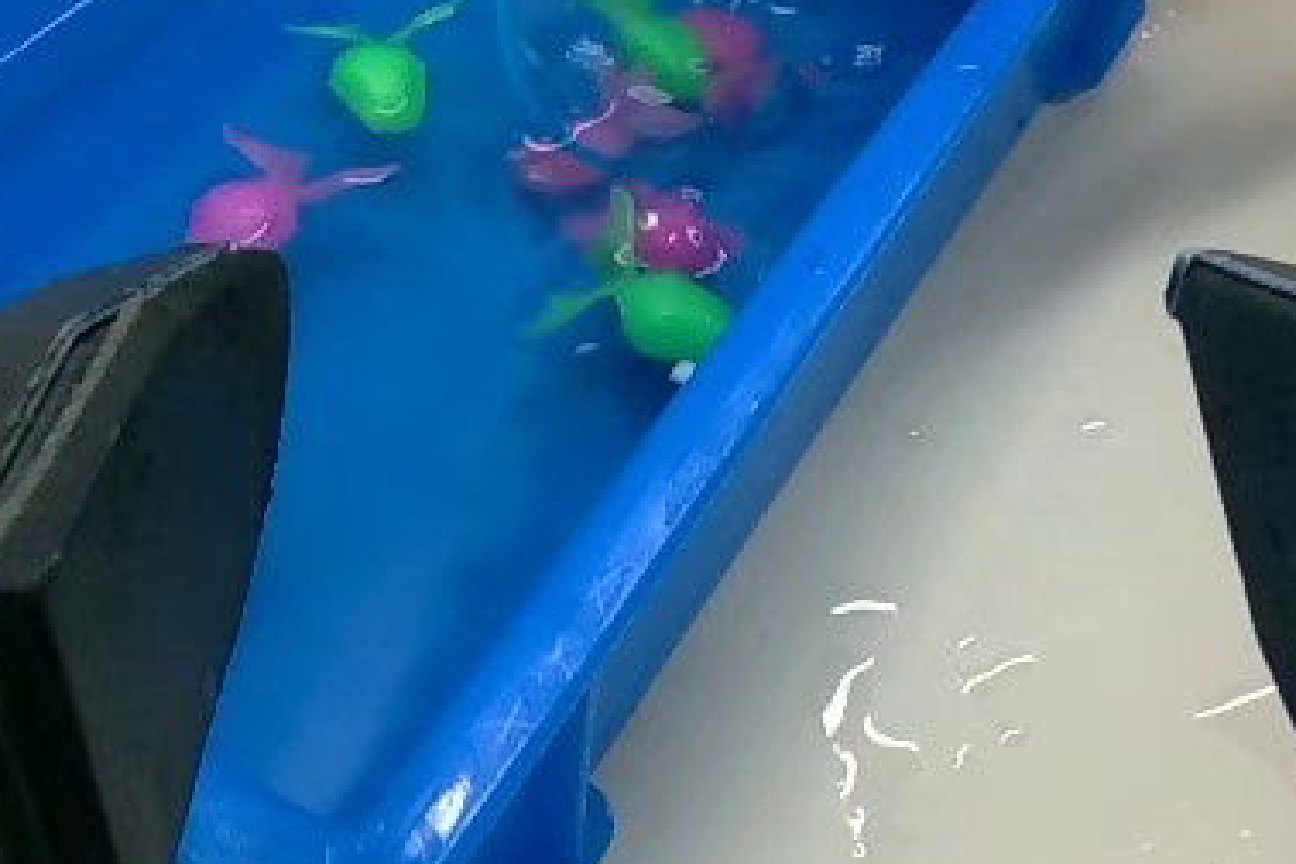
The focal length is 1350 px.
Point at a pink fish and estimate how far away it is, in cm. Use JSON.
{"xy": [673, 234], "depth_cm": 24.9}
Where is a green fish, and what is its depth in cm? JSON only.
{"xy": [656, 46], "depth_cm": 27.4}
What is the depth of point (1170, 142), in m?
0.30
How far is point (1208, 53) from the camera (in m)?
0.33
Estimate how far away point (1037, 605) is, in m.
0.22
